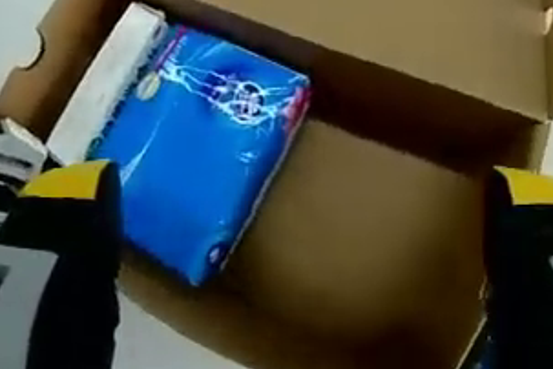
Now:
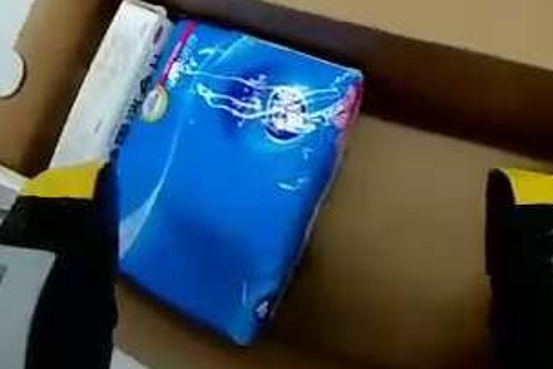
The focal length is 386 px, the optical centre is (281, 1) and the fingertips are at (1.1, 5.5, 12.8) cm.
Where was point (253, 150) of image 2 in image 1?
[220, 128]
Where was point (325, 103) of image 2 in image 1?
[279, 98]
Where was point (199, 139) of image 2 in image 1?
[180, 118]
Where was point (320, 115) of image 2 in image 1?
[273, 107]
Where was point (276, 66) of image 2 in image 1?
[245, 67]
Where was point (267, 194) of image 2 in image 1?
[226, 164]
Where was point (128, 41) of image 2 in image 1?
[132, 35]
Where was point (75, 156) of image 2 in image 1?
[78, 124]
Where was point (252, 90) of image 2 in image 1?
[225, 83]
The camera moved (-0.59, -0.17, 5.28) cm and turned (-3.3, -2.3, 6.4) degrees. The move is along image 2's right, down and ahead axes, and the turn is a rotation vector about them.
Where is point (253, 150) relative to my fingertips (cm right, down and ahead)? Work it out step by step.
In image 1: (220, 128)
Lens distortion: small
Without the rotation = (220, 128) rotated by (3.3, 2.3, -6.4) degrees = (250, 108)
Disparity in y = 108 − 150 = -42 px
Pixels from centre = 108 − 1 = 107 px
Depth = (focal length × move down − pixels from centre × move ahead) / disparity = (386 × (-0.17) − 107 × 5.28) / (-42) = (-65.62 − 564.96) / (-42) = -630.58 / (-42) = 15.0 cm
Right of the camera ≈ -1.1 cm
Down from the camera ≈ 6.1 cm
From the fingertips = (right, down, depth) − fingertips = (-1.1, 6.1, 15.0) − (1.1, 5.5, 12.8) = (-2.2, 0.6, 2.2) cm
Between the fingers? no
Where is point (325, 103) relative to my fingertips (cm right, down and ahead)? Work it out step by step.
In image 1: (279, 98)
Lens distortion: small
Without the rotation = (279, 98) rotated by (3.3, 2.3, -6.4) degrees = (304, 74)
Disparity in y = 74 − 103 = -29 px
Pixels from centre = 74 − 1 = 73 px
Depth = (focal length × move down − pixels from centre × move ahead) / disparity = (386 × (-0.17) − 73 × 5.28) / (-29) = (-65.62 − 385.44) / (-29) = -451.06 / (-29) = 15.6 cm
Right of the camera = (x − centre x) × depth / focal length = (325 − 281) × 15.6 / 386 = 1.8 cm
Down from the camera = (y − centre y) × depth / focal length = (103 − 1) × 15.6 / 386 = 4.1 cm
From the fingertips = (right, down, depth) − fingertips = (1.8, 4.1, 15.6) − (1.1, 5.5, 12.8) = (0.7, -1.4, 2.8) cm
Between the fingers? no
